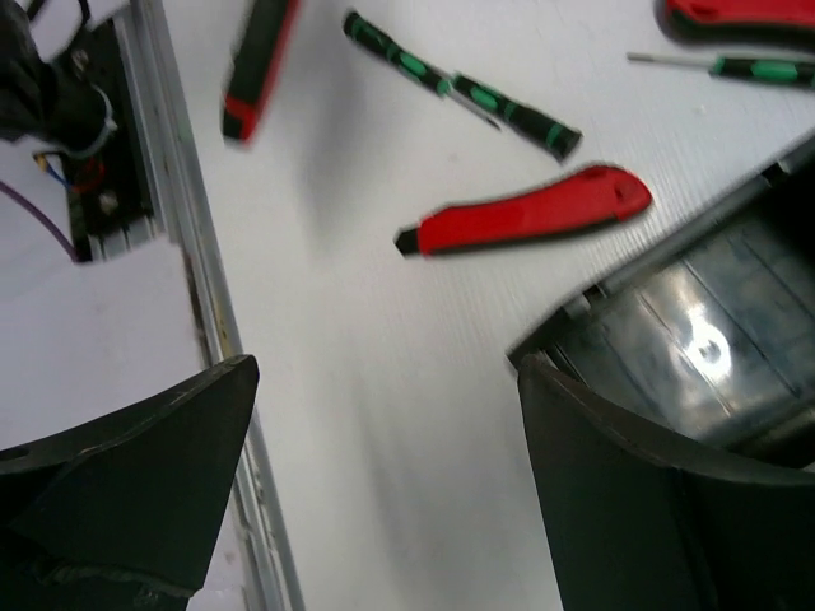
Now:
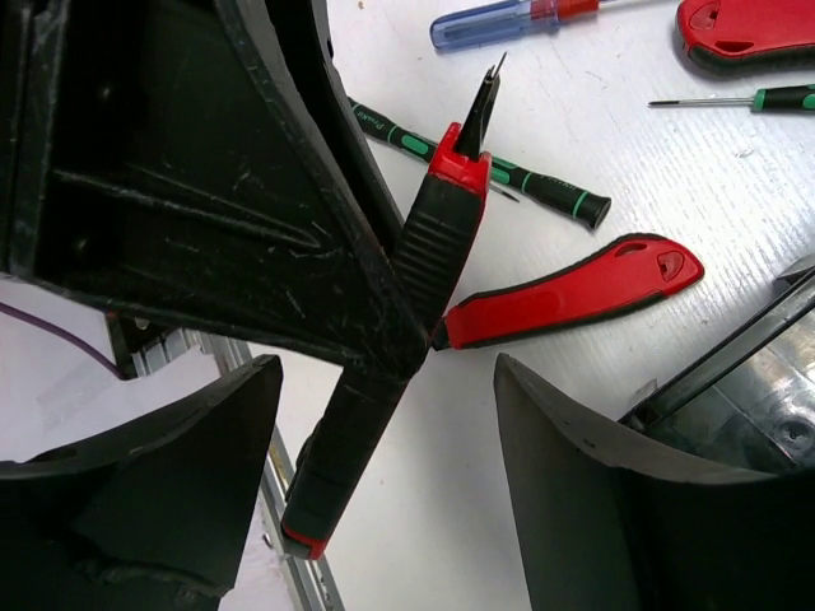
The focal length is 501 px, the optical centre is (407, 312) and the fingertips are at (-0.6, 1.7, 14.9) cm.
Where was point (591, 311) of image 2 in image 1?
[553, 227]
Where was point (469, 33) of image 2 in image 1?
out of view
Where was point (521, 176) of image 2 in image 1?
[504, 104]
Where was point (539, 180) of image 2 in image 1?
[522, 110]
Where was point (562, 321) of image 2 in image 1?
[526, 234]
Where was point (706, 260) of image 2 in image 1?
[654, 194]
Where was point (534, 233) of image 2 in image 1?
[510, 157]
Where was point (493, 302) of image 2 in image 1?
[464, 212]
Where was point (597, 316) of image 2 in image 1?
[558, 233]
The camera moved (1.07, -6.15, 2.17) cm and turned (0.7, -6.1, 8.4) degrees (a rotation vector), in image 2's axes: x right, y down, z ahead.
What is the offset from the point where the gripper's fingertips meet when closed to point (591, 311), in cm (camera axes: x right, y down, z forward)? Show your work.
Same point in image 1: (553, 227)
Lens distortion: small
Without the rotation = (553, 227) rotated by (-0.7, 6.1, -8.4) degrees = (598, 205)
Shift in y = 205 − 311 = -106 px
Pixels from centre = 205 − 312 = -107 px
Depth = (focal length × move down − pixels from centre × move ahead) ÷ shift = (501 × (-6.15) − (-107) × 2.17) ÷ (-106) = (-3081.15 − (-232.19)) ÷ (-106) = -2848.96 ÷ (-106) = 26.9 cm
Right of the camera = (x − centre x) × depth ÷ focal length = (591 − 407) × 26.9 ÷ 501 = 9.9 cm
Down from the camera = (y − centre y) × depth ÷ focal length = (311 − 312) × 26.9 ÷ 501 = -0.1 cm
Offset = (right, down, depth) − fingertips = (9.9, -0.1, 26.9) − (-0.6, 1.7, 14.9) = (10.5, -1.8, 12.0) cm
Between the fingers? no
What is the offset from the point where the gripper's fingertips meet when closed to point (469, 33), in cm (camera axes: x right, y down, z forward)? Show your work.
Same point in image 1: out of view, so can't triangulate
Depth by eye ≈ 31.2 cm
Right of the camera ≈ 3.9 cm
Down from the camera ≈ -17.6 cm
Offset = (right, down, depth) − fingertips = (3.9, -17.6, 31.2) − (-0.6, 1.7, 14.9) = (4.5, -19.3, 16.3) cm
Between the fingers? no
